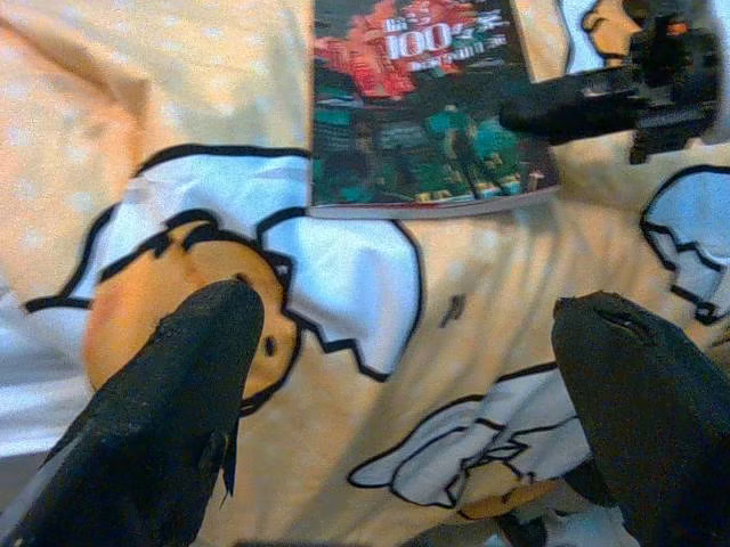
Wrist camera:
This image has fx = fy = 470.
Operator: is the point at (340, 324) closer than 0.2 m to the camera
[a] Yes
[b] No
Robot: b
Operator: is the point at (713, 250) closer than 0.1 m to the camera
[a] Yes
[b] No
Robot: b
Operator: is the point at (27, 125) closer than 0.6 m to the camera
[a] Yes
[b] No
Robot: a
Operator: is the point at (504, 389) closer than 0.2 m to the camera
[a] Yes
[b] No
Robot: b
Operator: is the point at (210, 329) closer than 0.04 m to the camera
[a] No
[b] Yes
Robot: a
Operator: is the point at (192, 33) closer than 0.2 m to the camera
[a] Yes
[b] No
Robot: b
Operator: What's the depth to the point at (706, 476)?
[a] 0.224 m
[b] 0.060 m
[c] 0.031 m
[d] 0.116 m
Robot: b
